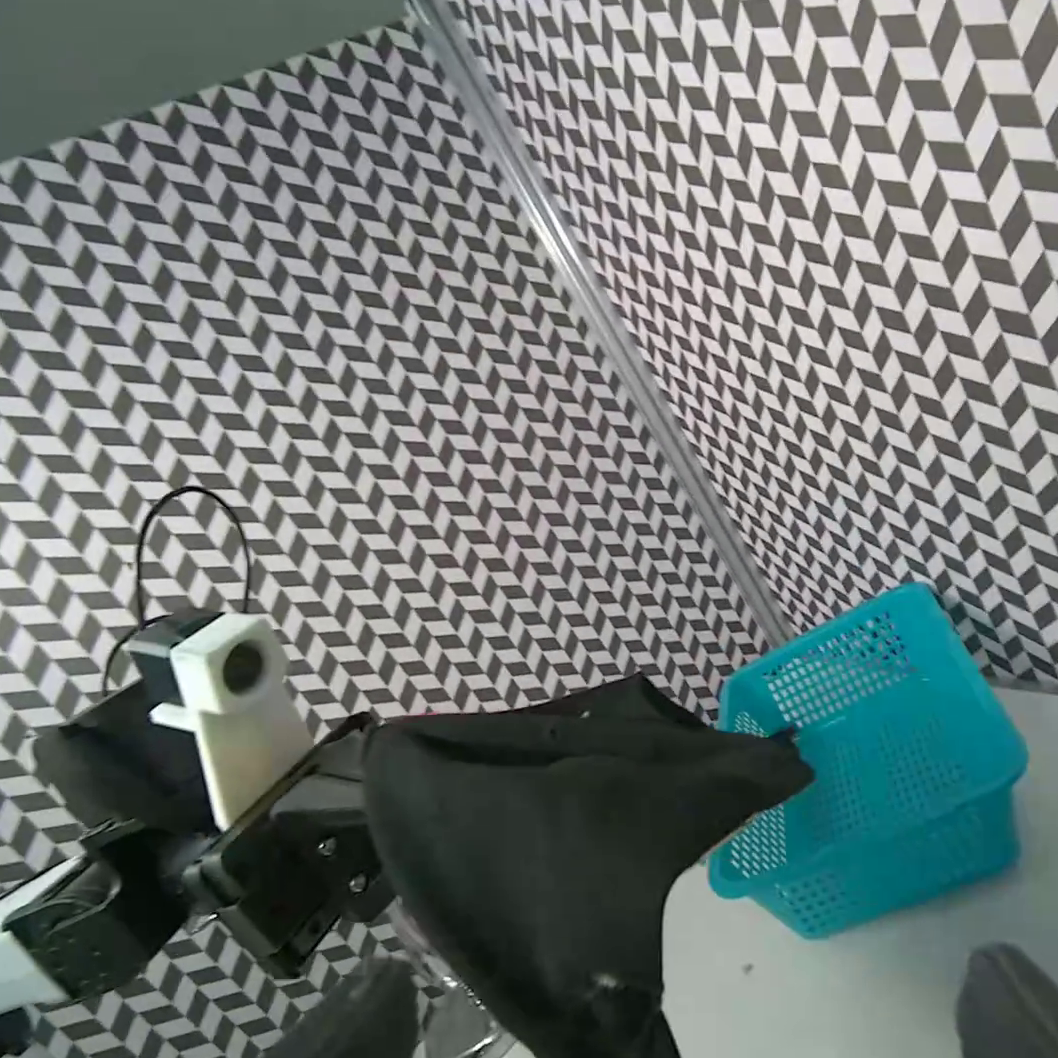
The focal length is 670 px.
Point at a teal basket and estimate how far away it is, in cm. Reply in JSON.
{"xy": [897, 827], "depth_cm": 51.0}
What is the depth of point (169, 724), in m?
0.312
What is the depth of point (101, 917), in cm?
30.8
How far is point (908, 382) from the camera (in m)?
0.579
